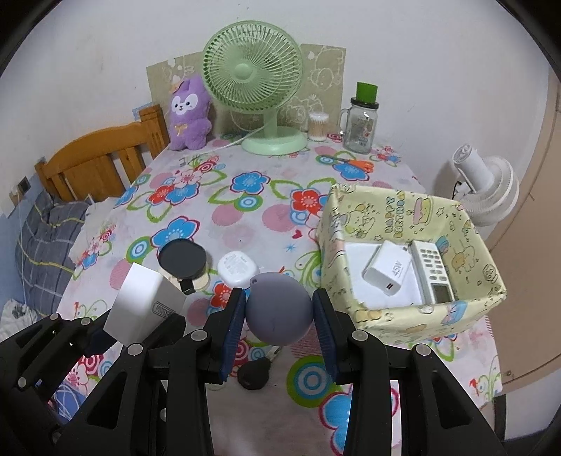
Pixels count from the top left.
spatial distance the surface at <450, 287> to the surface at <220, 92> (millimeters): 522
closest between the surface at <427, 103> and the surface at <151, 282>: surface at <151, 282>
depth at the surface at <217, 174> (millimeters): 432
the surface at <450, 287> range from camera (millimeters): 210
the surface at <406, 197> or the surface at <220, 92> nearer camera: surface at <406, 197>
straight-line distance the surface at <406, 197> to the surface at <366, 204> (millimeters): 52
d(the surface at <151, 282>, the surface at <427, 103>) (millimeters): 796
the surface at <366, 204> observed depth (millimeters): 237
